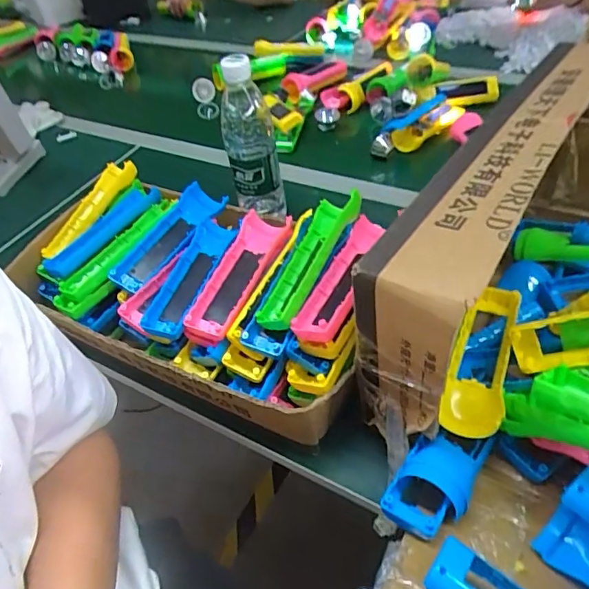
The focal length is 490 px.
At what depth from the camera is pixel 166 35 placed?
148.4cm

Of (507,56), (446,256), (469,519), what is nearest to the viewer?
(446,256)

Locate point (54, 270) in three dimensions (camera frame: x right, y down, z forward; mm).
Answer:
(-266, -26, 537)

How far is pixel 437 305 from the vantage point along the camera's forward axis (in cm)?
29.2

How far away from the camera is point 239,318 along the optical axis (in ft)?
1.492

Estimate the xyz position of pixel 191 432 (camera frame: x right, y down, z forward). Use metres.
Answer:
(-0.280, 0.376, 1.323)

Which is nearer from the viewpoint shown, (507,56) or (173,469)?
(507,56)

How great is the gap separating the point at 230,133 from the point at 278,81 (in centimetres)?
52.4

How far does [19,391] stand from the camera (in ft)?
0.962

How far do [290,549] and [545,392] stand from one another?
109.2 cm

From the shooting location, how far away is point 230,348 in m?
0.458

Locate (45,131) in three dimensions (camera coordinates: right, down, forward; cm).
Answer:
(-51.3, -33.6, 99.9)

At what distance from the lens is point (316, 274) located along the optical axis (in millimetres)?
441

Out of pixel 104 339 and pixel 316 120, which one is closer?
pixel 104 339

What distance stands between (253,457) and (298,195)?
30.96 inches

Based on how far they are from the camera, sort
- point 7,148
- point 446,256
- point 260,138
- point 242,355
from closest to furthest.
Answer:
1. point 446,256
2. point 242,355
3. point 260,138
4. point 7,148

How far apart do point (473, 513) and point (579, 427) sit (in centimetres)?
10.8

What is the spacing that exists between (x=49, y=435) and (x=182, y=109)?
0.934 metres

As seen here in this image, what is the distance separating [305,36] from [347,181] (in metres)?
0.716

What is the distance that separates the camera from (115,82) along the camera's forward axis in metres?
1.221

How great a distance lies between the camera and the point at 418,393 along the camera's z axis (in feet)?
1.174

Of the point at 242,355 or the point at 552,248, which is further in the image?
the point at 552,248

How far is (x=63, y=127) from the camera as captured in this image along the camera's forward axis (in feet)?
3.320
